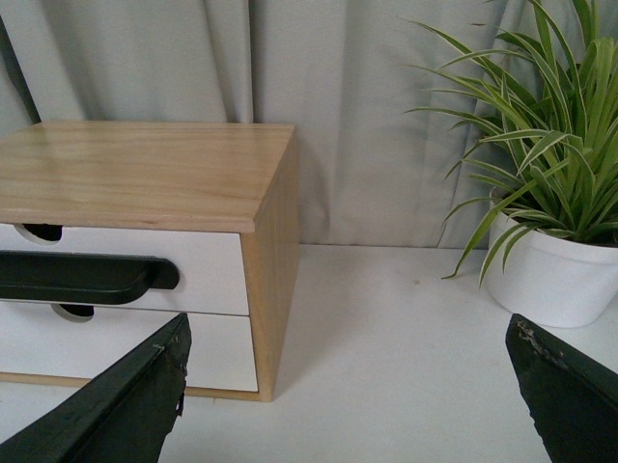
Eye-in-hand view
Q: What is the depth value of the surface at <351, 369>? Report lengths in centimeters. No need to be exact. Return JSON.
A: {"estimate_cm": 42}
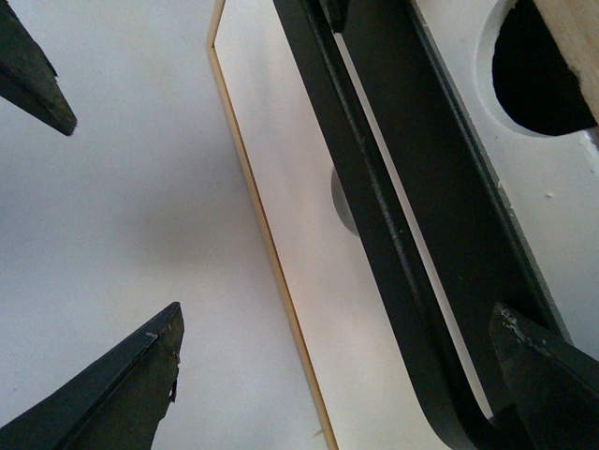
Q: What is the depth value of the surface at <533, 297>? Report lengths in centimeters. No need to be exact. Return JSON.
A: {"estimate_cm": 9}
